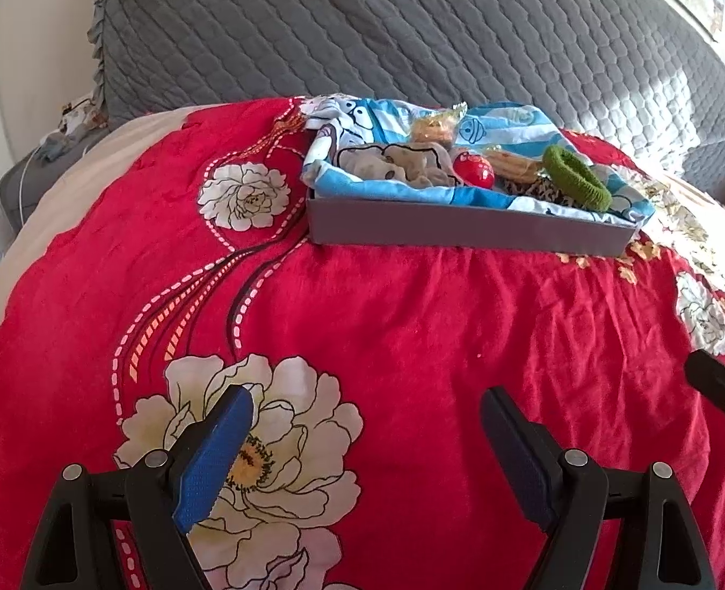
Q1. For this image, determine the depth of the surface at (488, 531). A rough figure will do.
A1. approximately 4in

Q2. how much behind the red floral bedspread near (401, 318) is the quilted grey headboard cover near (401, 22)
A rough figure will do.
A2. approximately 10in

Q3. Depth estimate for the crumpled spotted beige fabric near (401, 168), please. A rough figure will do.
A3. approximately 10in

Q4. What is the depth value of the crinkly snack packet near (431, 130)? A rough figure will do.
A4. approximately 10in

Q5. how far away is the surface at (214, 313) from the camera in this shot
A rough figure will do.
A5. approximately 7in

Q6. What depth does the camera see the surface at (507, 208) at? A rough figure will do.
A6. approximately 9in

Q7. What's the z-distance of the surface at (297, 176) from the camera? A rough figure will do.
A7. approximately 12in

